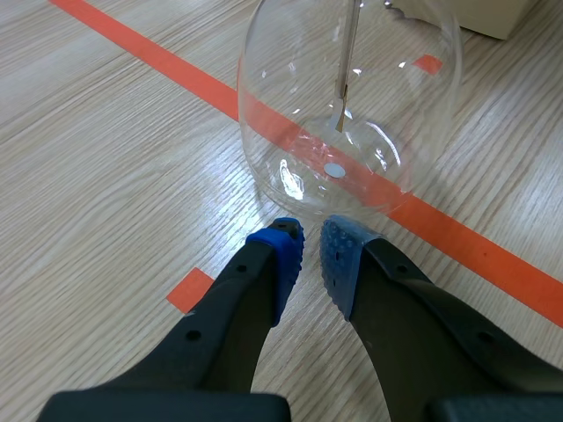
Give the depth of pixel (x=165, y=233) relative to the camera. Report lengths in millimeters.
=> The distance between the lens and pixel (x=165, y=233) is 176 mm.
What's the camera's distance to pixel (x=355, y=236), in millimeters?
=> The range from the camera to pixel (x=355, y=236) is 104 mm.
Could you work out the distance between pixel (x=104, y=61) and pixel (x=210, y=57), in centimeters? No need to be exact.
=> A straight line from pixel (x=104, y=61) to pixel (x=210, y=57) would be 8 cm long.
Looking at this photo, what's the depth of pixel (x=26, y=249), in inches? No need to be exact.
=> Pixel (x=26, y=249) is at a depth of 7 in.
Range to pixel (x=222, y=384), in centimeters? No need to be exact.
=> The camera is separated from pixel (x=222, y=384) by 6 cm.
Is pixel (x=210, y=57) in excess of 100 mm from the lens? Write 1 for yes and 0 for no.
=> 1
